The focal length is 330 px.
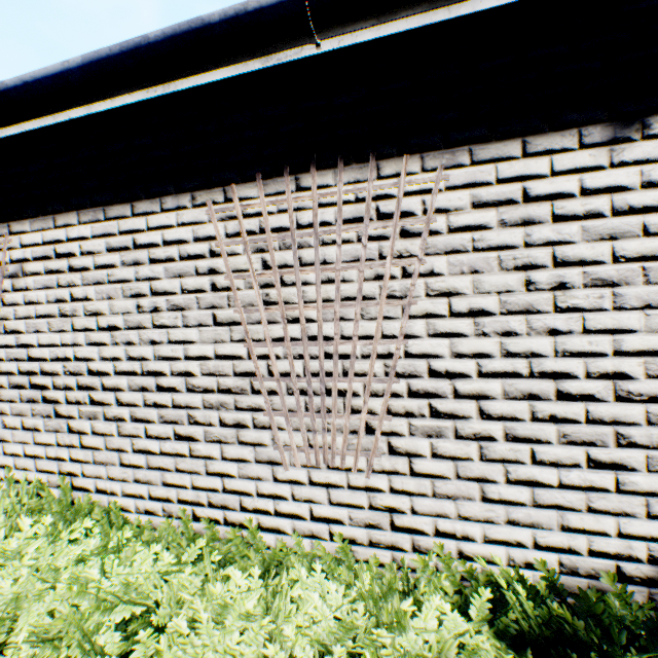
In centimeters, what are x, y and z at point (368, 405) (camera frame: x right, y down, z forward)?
(24, 47, 200)

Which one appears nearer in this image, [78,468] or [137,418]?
[137,418]

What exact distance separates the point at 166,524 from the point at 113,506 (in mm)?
459

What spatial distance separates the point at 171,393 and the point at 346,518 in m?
1.48

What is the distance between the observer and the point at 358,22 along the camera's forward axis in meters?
1.64

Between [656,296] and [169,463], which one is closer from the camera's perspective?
[656,296]

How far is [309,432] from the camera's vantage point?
2109 mm

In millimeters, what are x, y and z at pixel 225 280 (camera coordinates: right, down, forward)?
(-693, -328, 2207)

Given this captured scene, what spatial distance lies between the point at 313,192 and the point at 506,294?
1262 mm

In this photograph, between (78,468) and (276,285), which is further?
(78,468)

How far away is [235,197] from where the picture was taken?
2152mm

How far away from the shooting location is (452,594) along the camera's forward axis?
1836 millimetres

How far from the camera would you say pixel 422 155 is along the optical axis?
6.13ft

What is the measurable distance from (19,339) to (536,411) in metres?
3.87

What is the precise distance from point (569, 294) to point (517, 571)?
4.59ft

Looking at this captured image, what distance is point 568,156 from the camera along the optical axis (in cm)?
168

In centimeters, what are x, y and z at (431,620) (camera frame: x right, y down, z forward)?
(46, 132, 149)

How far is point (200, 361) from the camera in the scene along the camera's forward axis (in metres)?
2.30

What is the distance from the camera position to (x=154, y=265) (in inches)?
93.5

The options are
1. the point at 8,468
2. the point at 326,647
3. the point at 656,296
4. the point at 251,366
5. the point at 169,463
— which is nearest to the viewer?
the point at 326,647

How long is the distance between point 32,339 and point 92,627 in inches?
85.2

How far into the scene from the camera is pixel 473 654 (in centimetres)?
123

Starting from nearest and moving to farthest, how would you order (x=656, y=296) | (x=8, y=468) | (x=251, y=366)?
(x=656, y=296), (x=251, y=366), (x=8, y=468)
